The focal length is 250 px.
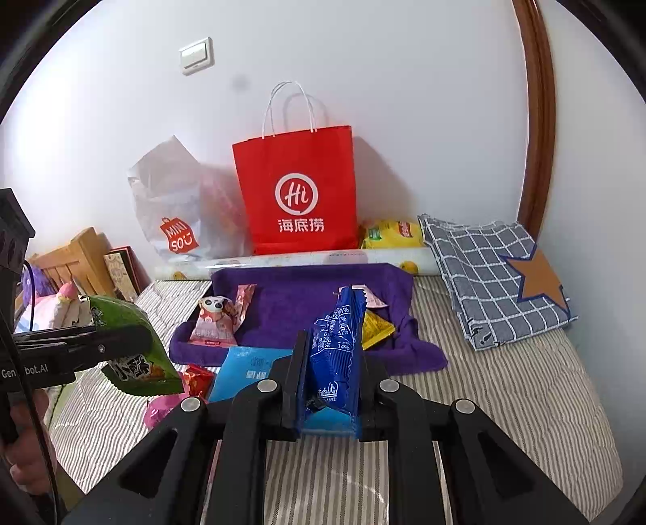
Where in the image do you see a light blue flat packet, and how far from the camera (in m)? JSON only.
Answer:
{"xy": [246, 372], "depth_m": 0.240}

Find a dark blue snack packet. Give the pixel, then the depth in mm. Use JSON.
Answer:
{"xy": [333, 360], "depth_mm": 84}

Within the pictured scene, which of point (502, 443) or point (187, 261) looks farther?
point (187, 261)

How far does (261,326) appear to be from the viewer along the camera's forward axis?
14.83 inches

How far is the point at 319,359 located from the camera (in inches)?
3.48

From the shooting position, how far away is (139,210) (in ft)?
1.402

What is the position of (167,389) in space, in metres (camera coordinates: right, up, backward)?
(-0.109, -0.077, -0.129)

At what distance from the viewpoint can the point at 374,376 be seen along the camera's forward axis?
82mm

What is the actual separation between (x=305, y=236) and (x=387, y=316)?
238mm

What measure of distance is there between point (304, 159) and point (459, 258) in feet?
1.070

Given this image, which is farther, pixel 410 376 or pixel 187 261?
pixel 187 261

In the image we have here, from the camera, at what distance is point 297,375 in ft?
0.270

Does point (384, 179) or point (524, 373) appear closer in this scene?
point (524, 373)

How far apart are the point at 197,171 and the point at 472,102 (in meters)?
0.619

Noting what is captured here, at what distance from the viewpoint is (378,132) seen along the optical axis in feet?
1.508

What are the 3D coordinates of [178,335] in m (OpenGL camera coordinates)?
(-0.227, -0.091, -0.318)

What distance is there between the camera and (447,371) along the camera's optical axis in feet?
0.923

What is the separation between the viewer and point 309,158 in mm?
407

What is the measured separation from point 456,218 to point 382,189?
20.7 cm
